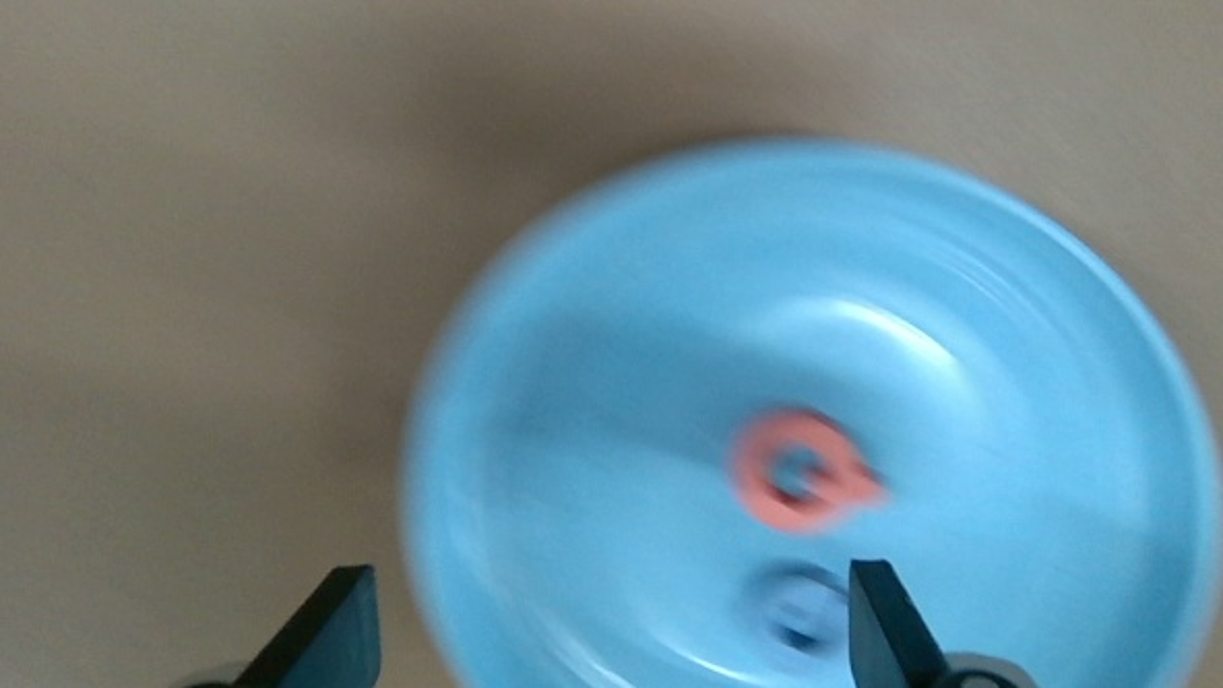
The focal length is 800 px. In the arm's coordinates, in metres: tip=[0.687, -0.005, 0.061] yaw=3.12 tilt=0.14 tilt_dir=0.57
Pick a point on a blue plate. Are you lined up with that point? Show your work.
Blue plate: at (622, 387)
Spot straight below the gripper: (646, 467)
Error right in the image ≈ -0.006 m
Error up in the image ≈ 0.023 m
Image right, in the arm's axes = (cos(yaw), sin(yaw)) = (cos(3.12), sin(3.12)) = (-1.000, 0.022)
Image up, in the arm's axes = (-sin(yaw), cos(yaw)) = (-0.022, -1.000)
Move = error right × image right + error up × image up = -0.006 × (-1.000, 0.022) + 0.023 × (-0.022, -1.000) = (0.005, -0.023) m
Target = tip + move = (0.687, -0.005) + (0.005, -0.023) = (0.692, -0.028) m
Length of the move = √(0.005² + (-0.023)²) = 0.024 m
Lined up (within 0.02 m)? 0.024 ≥ 0.02, so no
